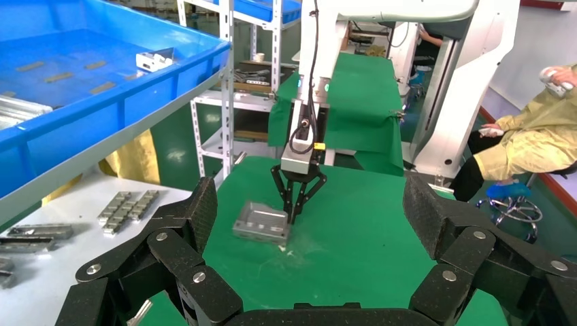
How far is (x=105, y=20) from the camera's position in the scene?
57.3 cm

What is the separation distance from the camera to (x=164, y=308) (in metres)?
0.41

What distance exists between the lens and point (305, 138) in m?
0.48
